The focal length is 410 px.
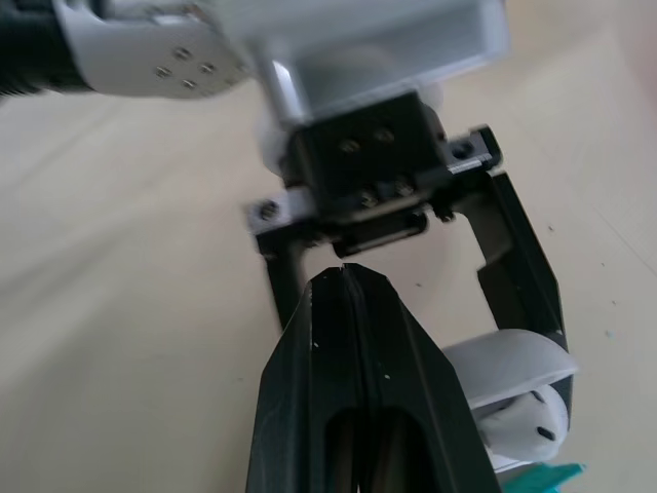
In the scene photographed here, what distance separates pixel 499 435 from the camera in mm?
95

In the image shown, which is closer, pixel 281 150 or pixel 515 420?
pixel 515 420

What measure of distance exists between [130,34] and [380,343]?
153 mm

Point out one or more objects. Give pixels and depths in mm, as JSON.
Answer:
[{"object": "white earbud", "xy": [524, 421], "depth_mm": 94}]

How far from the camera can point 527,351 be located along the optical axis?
0.096 m

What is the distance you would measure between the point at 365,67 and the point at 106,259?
0.659 feet

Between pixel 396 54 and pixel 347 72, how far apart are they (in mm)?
11

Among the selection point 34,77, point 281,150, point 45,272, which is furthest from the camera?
point 45,272

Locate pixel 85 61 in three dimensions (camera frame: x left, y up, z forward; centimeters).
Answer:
(9.4, 7.3, 15.8)

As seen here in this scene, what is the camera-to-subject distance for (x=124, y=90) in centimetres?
17.5

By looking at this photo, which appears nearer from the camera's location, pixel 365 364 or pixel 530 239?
pixel 365 364

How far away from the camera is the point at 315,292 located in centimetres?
7.9

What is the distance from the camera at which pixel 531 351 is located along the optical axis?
3.78 inches

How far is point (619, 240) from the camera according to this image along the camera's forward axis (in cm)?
25.3

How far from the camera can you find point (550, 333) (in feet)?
0.362

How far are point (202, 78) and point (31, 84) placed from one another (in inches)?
2.74

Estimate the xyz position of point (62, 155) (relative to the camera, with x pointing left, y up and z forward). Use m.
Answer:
(0.170, 0.059, 0.262)

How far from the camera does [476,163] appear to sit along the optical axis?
122 mm
